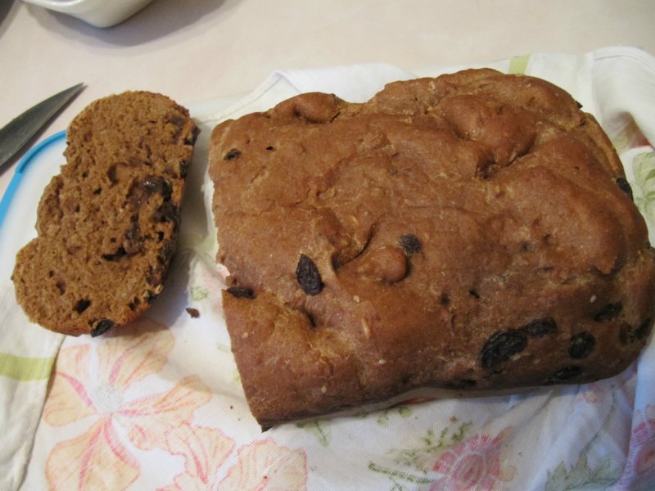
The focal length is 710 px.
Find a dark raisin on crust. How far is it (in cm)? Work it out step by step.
Position in the image: (503, 347)
Edges: (481, 362), (524, 332)
Span in pixels = √((524 − 481)² + (362 − 332)²) = 52 px
Physical span ≈ 1.9 cm
Distance from the camera = focal length × physical span ÷ span in pixels = 710 × 1.9 ÷ 52 = 25.9 cm
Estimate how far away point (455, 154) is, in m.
0.273
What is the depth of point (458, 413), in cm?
29.9
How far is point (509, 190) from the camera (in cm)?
26.6
